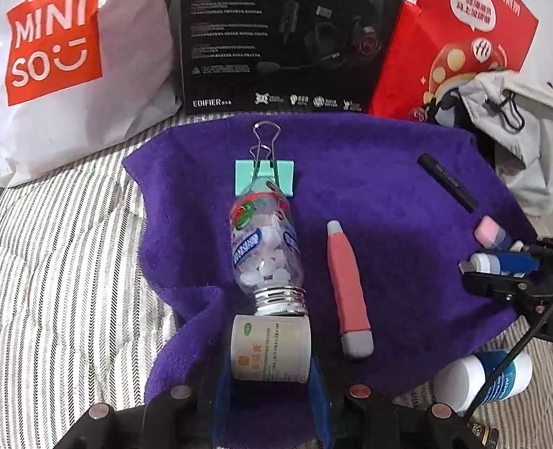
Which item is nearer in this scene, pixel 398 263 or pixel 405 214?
pixel 398 263

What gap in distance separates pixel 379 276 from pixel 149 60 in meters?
0.253

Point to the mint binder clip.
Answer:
(266, 171)

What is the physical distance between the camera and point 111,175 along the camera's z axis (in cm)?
21.2

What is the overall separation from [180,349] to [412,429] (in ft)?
0.292

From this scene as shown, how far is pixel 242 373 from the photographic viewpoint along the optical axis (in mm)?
93

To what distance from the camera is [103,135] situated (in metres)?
0.204

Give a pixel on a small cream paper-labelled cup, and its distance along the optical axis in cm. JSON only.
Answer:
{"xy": [271, 353], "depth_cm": 9.3}

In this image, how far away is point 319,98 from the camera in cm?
28.4

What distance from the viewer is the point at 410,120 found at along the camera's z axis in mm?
293

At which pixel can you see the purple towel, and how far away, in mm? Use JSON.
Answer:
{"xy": [385, 192], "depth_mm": 223}

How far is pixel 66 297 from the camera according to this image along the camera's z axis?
5.51 inches

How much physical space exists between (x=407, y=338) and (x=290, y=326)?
0.299 ft

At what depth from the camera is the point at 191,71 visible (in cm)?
23.1

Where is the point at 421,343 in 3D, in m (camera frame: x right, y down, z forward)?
(0.091, 0.070, 0.142)

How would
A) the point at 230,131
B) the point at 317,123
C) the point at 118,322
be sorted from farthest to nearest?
1. the point at 317,123
2. the point at 230,131
3. the point at 118,322

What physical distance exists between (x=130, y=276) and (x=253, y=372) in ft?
0.357

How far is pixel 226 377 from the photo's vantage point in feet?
0.272

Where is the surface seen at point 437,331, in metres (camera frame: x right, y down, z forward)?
(0.107, 0.065, 0.148)

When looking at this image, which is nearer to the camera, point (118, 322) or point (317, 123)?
point (118, 322)
